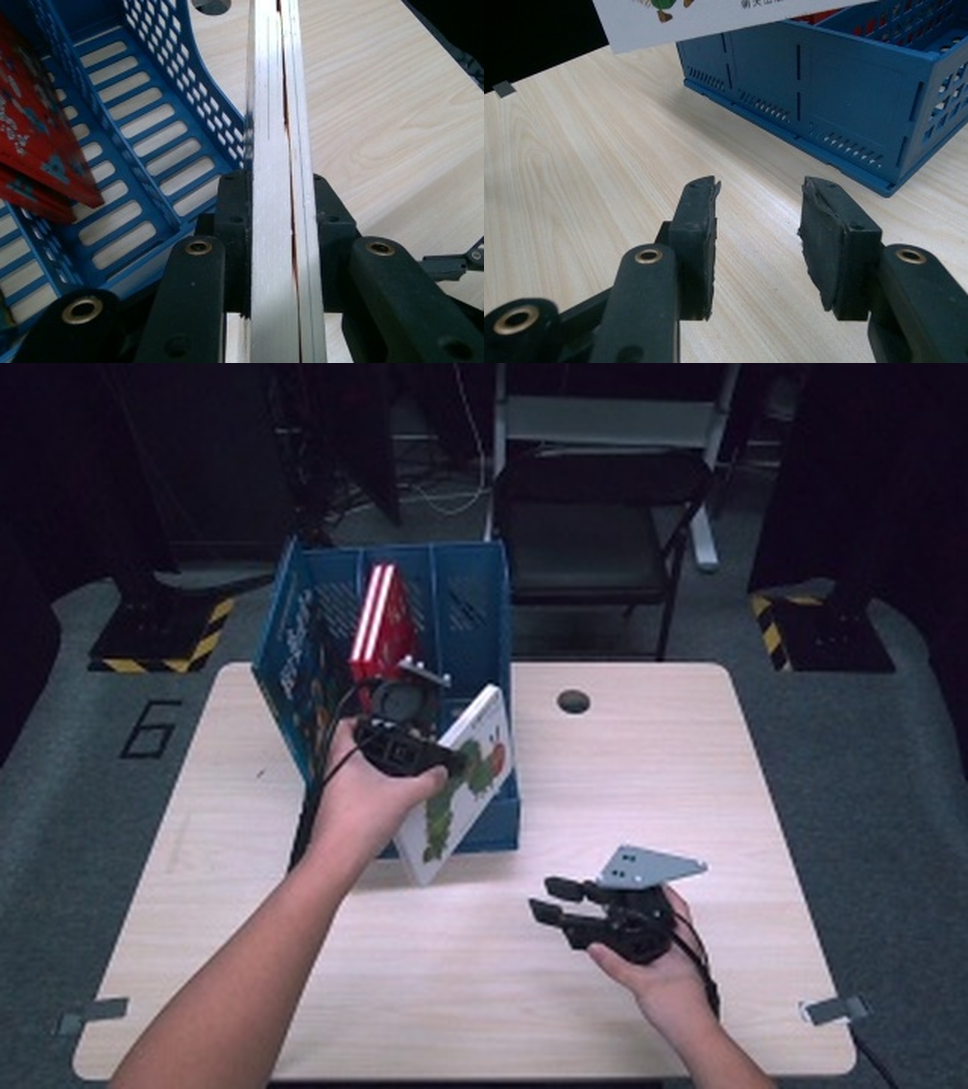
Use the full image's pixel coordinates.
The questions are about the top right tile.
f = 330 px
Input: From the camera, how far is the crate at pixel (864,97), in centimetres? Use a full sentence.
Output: The crate at pixel (864,97) sits 19.7 centimetres from the camera.
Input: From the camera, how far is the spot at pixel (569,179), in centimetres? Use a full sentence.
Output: The spot at pixel (569,179) sits 28.6 centimetres from the camera.
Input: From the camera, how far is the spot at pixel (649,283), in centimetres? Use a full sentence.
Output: The spot at pixel (649,283) sits 6.1 centimetres from the camera.
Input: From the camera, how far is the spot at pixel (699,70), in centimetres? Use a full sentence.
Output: The spot at pixel (699,70) sits 33.3 centimetres from the camera.
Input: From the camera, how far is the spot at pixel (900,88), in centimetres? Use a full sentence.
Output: The spot at pixel (900,88) sits 17.5 centimetres from the camera.
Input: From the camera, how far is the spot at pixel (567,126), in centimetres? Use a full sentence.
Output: The spot at pixel (567,126) sits 34.9 centimetres from the camera.
